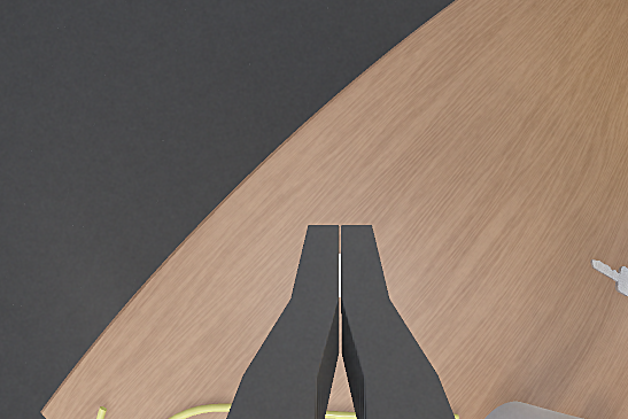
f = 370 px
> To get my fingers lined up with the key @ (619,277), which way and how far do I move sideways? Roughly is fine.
20 centimetres right
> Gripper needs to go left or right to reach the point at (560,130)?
Right
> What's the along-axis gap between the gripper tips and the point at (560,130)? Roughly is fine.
14 centimetres
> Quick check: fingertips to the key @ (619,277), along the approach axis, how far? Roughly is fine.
7 centimetres
